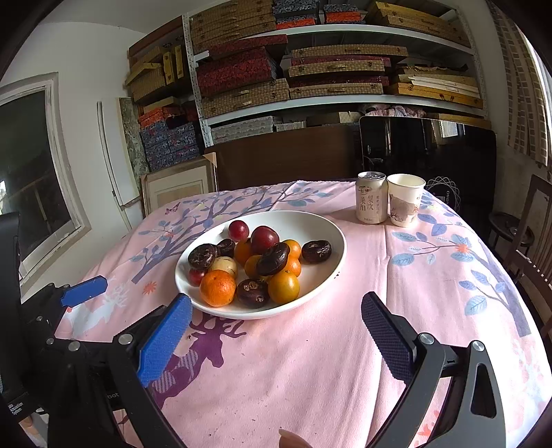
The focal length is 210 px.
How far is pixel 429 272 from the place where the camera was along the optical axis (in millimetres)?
231

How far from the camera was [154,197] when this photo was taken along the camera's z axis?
1.320 m

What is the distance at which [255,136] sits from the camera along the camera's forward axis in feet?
3.701

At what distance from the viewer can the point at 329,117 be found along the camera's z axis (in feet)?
3.490

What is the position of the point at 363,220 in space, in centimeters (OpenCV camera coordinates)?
(16.2, -2.8, 38.0)

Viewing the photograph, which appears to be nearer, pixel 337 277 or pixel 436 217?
pixel 337 277

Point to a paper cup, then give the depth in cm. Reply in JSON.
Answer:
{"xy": [404, 199], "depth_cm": 31.0}

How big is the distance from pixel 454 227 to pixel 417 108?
1.143 meters

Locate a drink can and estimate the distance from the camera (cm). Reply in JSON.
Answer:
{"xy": [371, 197], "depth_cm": 34.7}

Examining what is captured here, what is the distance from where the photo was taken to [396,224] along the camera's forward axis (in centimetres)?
34.8

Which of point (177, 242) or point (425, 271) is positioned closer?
point (425, 271)

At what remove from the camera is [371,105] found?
3.211 ft

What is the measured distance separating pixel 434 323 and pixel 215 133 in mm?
1377

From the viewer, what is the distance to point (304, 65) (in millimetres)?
863

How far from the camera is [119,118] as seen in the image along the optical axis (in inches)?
40.58

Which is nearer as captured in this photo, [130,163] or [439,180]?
[439,180]

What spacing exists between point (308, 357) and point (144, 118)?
178.6 centimetres

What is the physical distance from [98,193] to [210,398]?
1.458 metres

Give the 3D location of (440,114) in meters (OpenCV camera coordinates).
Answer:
(0.909, -0.673, 0.781)

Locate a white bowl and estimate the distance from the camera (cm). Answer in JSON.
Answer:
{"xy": [327, 227], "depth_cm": 33.8}
